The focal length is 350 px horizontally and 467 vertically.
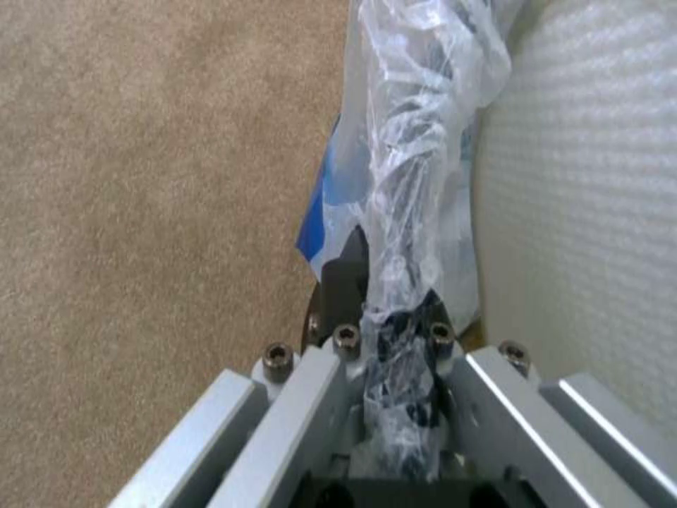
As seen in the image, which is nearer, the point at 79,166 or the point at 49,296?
the point at 49,296

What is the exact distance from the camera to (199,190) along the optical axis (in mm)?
397

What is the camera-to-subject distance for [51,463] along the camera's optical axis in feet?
0.94

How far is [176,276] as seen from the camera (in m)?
0.36

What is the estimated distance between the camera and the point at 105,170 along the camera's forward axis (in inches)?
15.03

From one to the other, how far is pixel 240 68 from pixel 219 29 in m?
0.06

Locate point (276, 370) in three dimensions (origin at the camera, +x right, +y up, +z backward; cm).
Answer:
(-1.7, -2.4, -9.4)

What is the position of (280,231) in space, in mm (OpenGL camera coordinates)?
(-66, 21, -398)

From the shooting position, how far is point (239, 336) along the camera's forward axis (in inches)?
13.80

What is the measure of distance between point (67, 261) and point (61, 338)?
6.0 cm

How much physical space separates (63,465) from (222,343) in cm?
14.6

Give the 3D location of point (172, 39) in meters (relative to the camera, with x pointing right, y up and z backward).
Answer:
(-0.225, 0.221, -0.464)

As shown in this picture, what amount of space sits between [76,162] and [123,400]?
8.32 inches

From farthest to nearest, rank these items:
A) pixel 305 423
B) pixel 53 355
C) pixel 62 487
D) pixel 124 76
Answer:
1. pixel 124 76
2. pixel 53 355
3. pixel 62 487
4. pixel 305 423

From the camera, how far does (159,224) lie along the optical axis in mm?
374

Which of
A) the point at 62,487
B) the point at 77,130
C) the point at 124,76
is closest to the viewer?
the point at 62,487

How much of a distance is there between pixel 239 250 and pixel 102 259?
0.446ft

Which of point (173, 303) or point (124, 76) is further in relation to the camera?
point (124, 76)

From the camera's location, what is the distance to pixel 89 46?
43.4cm

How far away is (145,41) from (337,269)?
469mm

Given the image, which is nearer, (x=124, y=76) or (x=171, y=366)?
(x=171, y=366)

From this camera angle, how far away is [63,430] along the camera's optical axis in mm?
296

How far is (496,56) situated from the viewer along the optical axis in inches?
4.77
